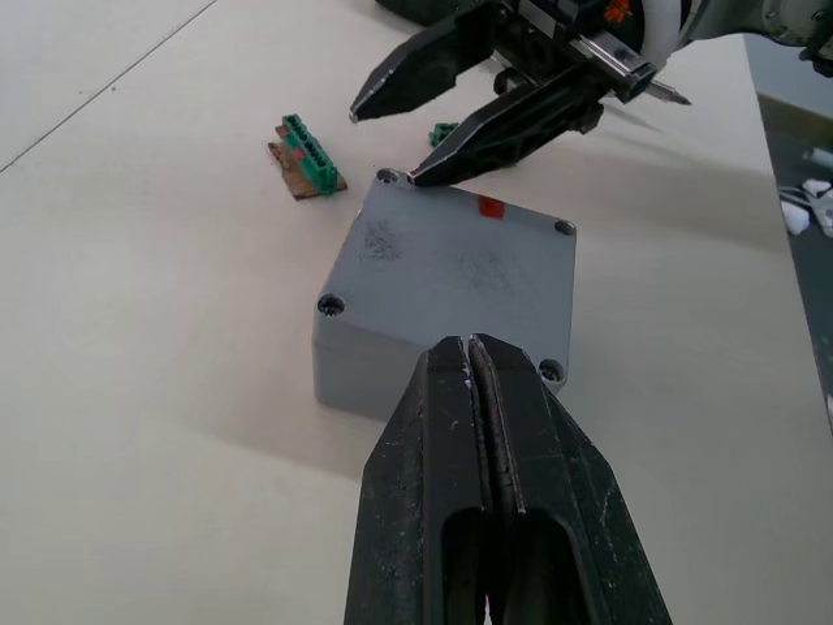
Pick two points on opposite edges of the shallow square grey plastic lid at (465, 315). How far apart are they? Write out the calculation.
True span ≈ 6.9 cm
Edges: (325, 280), (569, 341)
Span in the image = √((569 - 325)² + (341 - 280)²) = 252 px
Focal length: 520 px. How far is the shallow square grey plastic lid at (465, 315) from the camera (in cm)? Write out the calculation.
Depth = focal length × true span / span in the image = 520 × 6.9 / 252 = 14.2 cm
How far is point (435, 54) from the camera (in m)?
0.18
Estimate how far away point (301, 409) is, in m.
0.16
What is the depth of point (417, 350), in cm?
13.4
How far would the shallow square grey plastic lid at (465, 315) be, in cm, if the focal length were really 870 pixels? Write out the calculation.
Depth = focal length × true span / span in the image = 870 × 6.9 / 252 = 23.8 cm
